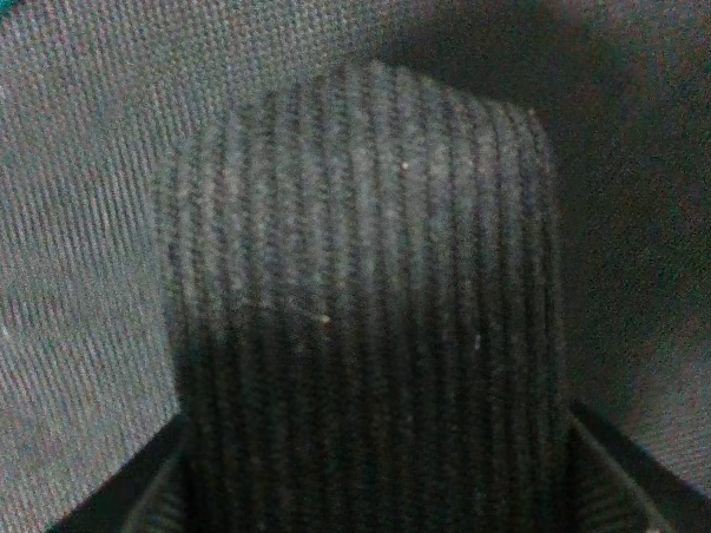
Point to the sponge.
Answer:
(360,318)

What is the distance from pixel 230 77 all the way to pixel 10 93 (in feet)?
0.152

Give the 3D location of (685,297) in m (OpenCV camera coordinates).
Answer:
(0.076, 0.007, 0.166)

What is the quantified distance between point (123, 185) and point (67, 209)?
0.043ft

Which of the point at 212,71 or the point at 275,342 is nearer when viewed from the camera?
the point at 275,342

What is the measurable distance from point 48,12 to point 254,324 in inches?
3.72

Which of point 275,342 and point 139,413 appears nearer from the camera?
point 275,342

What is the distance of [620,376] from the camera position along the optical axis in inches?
6.73

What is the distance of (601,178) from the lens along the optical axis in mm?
160

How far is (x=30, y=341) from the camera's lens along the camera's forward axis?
0.545 ft

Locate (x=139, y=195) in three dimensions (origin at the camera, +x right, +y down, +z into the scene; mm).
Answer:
(-48, -16, 159)

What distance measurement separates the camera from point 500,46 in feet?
0.500

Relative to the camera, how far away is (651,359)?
17.0cm

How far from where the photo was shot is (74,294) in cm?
16.3

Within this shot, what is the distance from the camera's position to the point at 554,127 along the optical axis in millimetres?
157

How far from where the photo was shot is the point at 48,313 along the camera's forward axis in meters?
0.164

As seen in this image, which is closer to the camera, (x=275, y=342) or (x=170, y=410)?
(x=275, y=342)

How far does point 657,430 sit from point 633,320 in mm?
29
